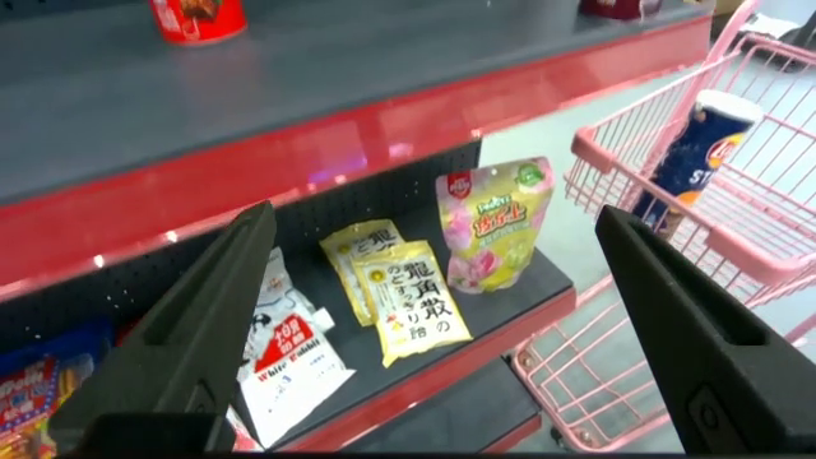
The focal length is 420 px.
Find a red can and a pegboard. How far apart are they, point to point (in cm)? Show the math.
Red can: pixel (196, 21), depth ≈ 31.1 cm
Pegboard: pixel (117, 292), depth ≈ 59.2 cm
Difference in the image plane ≈ 35.0 cm
Depth difference = 59.2 - 31.1 = 28.1 cm
Straight-line distance = √(difference in the image plane² + depth difference²) = √(35.0² + 28.1²) = 44.9 cm
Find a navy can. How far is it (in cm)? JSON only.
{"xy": [723, 115], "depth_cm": 47.2}
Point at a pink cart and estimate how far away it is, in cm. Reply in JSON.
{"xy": [559, 358], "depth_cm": 109.3}
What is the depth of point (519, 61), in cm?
28.9
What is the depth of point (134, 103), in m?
0.257
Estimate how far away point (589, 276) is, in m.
1.342
